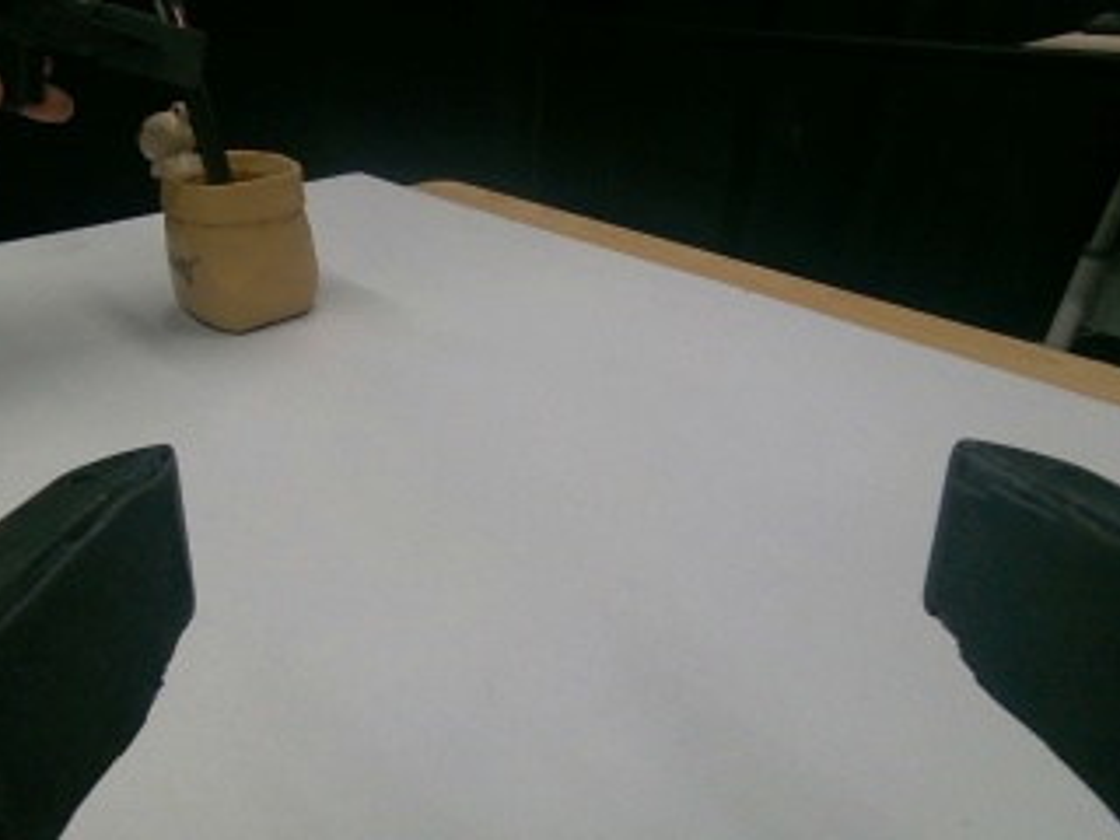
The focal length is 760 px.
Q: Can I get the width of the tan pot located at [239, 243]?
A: Around 7.1 cm
